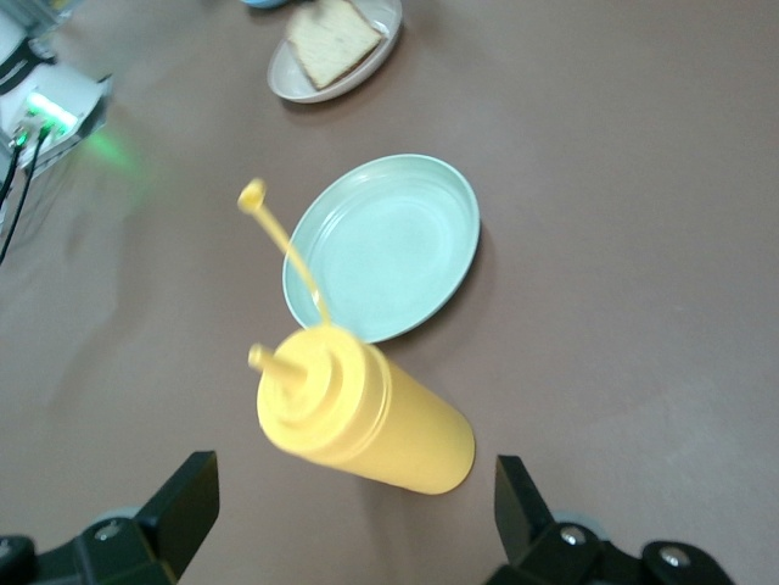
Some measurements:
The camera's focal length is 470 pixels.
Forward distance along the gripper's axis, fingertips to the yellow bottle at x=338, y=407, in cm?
4.8
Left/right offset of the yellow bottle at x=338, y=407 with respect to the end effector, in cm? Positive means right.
-1.3
